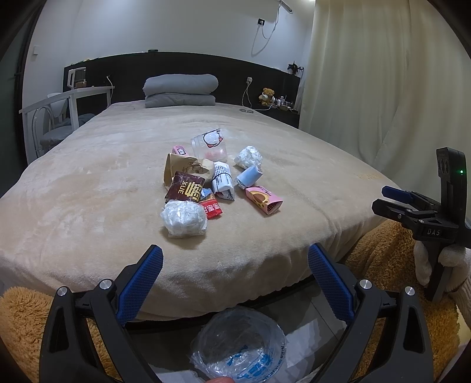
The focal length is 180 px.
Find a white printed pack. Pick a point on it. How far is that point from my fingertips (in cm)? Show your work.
Where the fingertips would meet: pixel (236, 244), depth ~ 13.1 cm
White printed pack: pixel (223, 181), depth ~ 32.3 cm
Forward = object depth - fingertip depth = 32.3 - 13.1 = 19.2 cm
Right of the fingertips ~ -2.3 cm
Down from the fingertips ~ -6.2 cm
Total distance = sqrt(forward**2 + right**2 + down**2) = sqrt(19.2**2 + (-2.3)**2 + (-6.2)**2) = 20.3 cm
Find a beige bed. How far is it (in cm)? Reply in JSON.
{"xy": [88, 183], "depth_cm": 28.4}
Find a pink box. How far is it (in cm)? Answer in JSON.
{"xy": [264, 199], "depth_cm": 31.3}
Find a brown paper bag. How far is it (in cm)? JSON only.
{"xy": [188, 168], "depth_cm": 32.2}
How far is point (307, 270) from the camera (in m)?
0.360
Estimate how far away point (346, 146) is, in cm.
143.0
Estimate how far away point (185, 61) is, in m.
1.531
